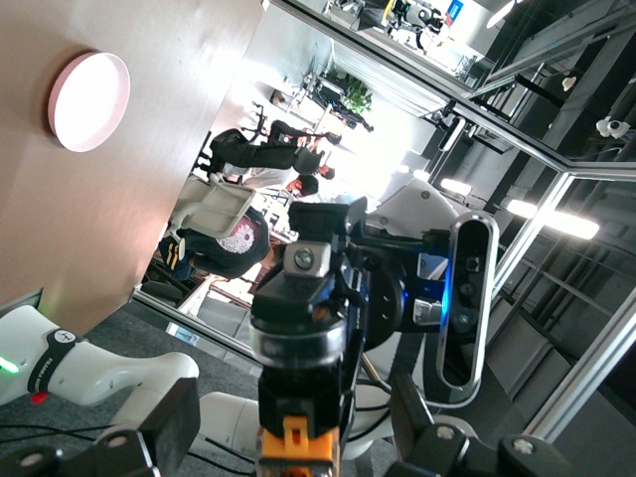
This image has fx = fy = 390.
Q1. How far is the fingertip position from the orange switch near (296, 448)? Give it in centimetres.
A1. 3.1

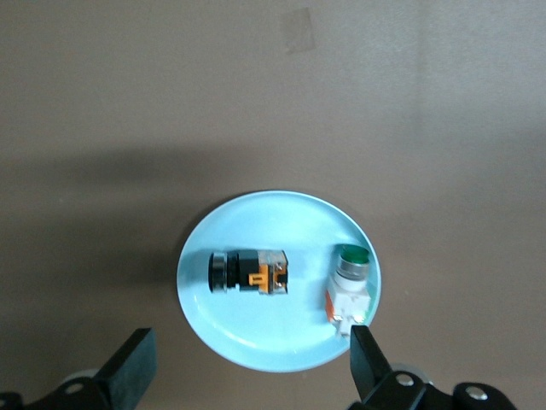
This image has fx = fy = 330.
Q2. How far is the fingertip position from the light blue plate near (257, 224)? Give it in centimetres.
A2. 14.2

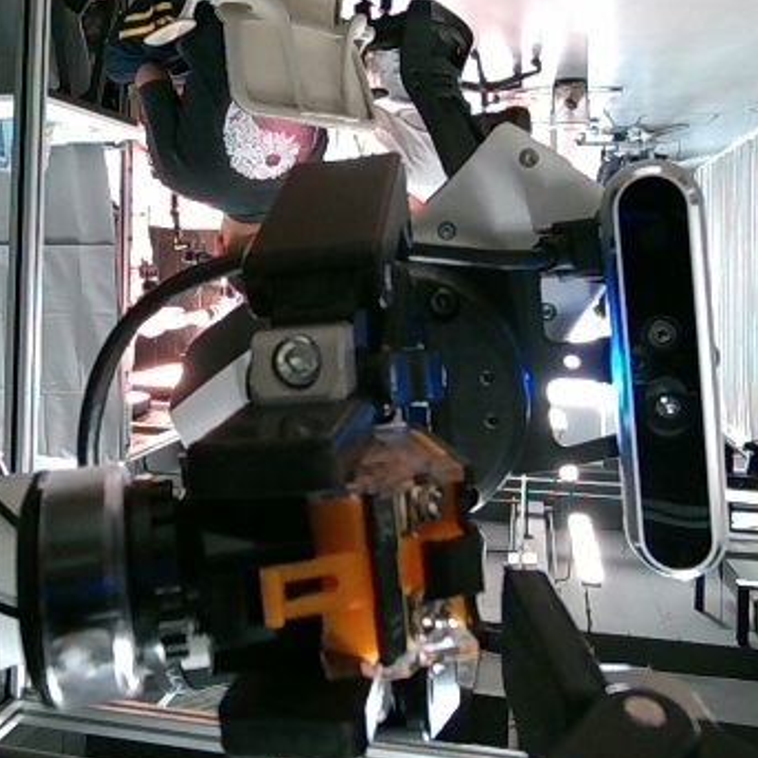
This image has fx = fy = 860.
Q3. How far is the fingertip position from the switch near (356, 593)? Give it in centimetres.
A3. 3.1

